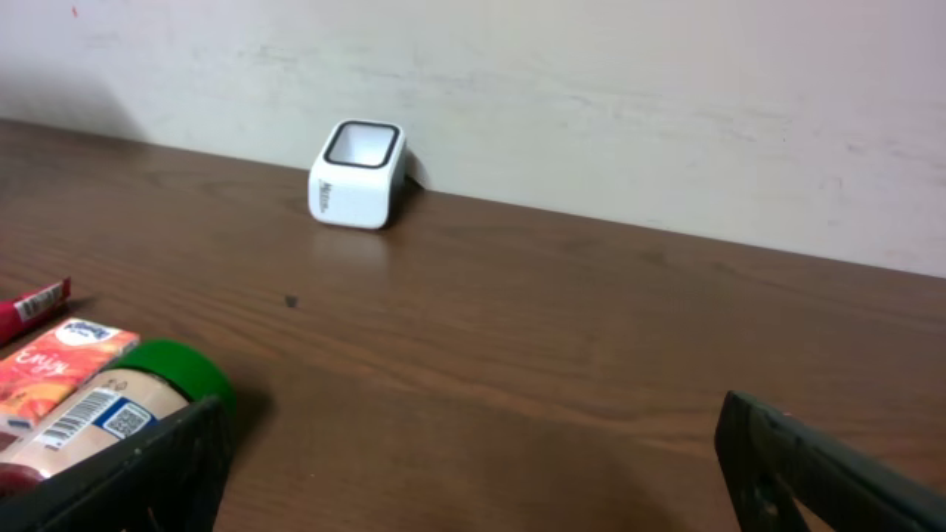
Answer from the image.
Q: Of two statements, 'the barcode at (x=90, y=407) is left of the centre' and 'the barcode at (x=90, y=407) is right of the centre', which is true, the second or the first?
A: the first
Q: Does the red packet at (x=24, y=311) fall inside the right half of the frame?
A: no
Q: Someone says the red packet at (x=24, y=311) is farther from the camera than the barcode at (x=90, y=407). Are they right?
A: yes
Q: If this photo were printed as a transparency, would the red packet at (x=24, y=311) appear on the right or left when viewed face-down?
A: right
